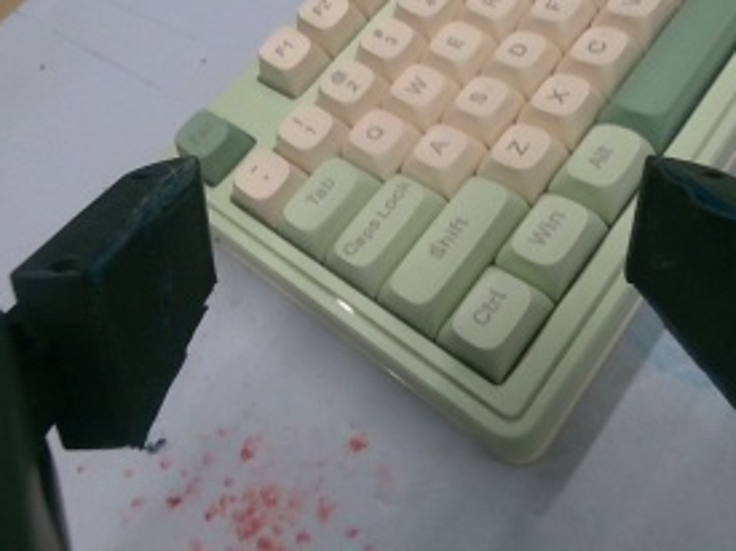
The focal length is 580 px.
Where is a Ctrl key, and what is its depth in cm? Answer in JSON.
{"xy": [501, 311], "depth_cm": 12.8}
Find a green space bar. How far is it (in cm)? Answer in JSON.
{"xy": [667, 81], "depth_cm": 14.6}
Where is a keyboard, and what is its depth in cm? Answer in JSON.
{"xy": [525, 46], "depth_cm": 16.3}
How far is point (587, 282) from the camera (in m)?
0.133
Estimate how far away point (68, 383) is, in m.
0.073
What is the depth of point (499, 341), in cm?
12.5
